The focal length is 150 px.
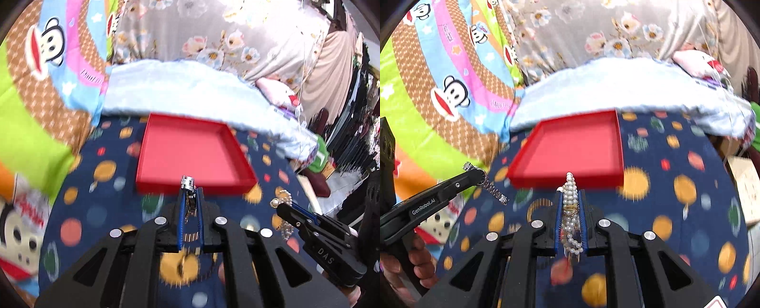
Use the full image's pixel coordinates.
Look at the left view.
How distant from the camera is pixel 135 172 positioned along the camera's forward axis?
0.299 m

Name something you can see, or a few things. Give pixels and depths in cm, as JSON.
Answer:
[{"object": "red tray", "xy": [190, 151], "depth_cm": 38.7}]

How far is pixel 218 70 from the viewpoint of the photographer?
111.3 centimetres

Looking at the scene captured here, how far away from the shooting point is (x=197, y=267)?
18.4 centimetres

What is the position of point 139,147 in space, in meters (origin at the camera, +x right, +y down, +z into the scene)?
(-0.126, -0.016, 0.356)

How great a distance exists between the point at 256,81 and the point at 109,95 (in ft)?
3.922

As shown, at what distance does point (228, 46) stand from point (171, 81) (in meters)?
0.670

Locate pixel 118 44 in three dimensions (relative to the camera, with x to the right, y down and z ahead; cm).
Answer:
(-53.9, -82.3, 78.7)

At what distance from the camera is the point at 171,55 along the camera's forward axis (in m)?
0.981

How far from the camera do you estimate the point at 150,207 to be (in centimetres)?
24.9

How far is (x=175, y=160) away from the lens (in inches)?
13.79

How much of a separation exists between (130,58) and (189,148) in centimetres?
104.7

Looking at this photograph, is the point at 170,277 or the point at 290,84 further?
the point at 290,84

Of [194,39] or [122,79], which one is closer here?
[122,79]

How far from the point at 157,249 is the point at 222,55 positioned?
129.5 centimetres

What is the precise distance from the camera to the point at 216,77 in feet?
3.281

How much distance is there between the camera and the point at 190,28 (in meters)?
0.798

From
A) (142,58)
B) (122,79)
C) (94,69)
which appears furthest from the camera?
(142,58)
